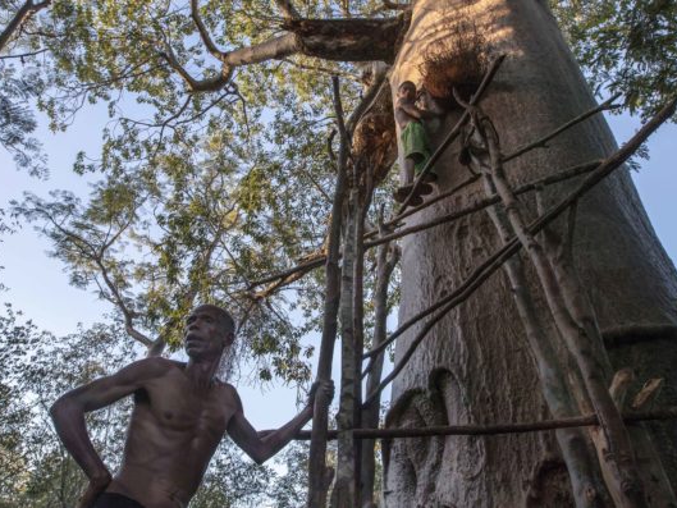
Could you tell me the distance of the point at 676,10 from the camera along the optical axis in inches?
136

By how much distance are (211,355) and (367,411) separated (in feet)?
3.12

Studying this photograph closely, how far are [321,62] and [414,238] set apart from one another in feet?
30.4

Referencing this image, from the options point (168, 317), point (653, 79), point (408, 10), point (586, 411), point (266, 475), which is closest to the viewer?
point (586, 411)

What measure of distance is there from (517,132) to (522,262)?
0.87 metres

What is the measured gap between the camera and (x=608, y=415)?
3.44ft

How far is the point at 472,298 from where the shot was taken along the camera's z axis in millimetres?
2118

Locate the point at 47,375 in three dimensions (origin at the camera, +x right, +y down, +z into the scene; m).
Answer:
(-6.55, 2.74, 12.87)

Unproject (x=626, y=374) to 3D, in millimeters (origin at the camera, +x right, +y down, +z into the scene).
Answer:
(536, 224, 1115)

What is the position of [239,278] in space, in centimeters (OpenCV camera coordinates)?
(-132, 32, 775)

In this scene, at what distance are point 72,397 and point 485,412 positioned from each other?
1.39m

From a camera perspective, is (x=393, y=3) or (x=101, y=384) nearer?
(x=101, y=384)

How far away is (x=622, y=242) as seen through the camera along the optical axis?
7.11 feet

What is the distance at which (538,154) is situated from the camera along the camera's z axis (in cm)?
252

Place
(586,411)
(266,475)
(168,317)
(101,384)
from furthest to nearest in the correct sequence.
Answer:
(266,475) > (168,317) > (101,384) > (586,411)

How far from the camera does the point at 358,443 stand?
1518 mm

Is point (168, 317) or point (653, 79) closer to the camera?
point (653, 79)

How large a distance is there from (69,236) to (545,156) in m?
13.6

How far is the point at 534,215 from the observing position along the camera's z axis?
2.22 m

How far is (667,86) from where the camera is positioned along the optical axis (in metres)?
3.51

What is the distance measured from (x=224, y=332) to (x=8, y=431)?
11.1 metres

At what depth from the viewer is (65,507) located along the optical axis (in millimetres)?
13120

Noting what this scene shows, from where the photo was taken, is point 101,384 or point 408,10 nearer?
point 101,384
